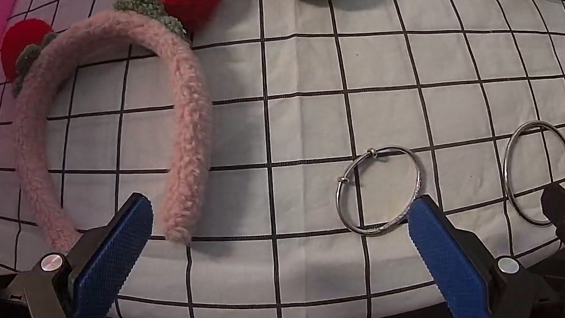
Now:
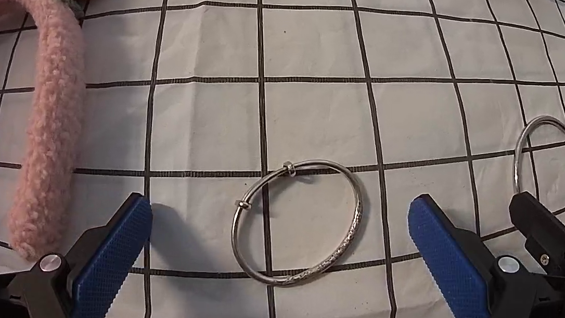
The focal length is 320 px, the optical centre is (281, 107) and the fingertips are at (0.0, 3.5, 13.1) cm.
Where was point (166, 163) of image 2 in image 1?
[285, 156]
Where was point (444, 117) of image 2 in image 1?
[474, 110]
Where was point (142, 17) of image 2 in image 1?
[244, 47]
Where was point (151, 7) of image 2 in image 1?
[251, 39]
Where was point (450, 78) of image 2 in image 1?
[477, 80]
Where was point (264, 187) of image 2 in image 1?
[355, 167]
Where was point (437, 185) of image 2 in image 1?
[471, 159]
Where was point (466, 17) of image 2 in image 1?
[487, 30]
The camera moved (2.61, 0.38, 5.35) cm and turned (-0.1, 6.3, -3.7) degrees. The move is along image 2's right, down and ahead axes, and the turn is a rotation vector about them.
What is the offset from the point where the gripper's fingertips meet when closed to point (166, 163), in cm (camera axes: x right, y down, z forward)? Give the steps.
Match in image 1: (285, 156)
Lens distortion: too large to triangulate
Depth: about 11.8 cm
Right of the camera: about -4.5 cm
Down from the camera: about 2.2 cm
Offset = (right, down, depth) - fingertips = (-4.5, 2.2, 11.8) - (0.0, 3.5, 13.1) = (-4.5, -1.3, -1.3) cm
Between the fingers? maybe
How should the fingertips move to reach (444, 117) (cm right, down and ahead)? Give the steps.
Match in image 1: (474, 110)
Lens distortion: too large to triangulate
Depth: about 13.5 cm
Right of the camera: about 7.5 cm
Down from the camera: about 0.5 cm
Offset = (right, down, depth) - fingertips = (7.5, 0.5, 13.5) - (0.0, 3.5, 13.1) = (7.5, -3.0, 0.4) cm
Between the fingers? no
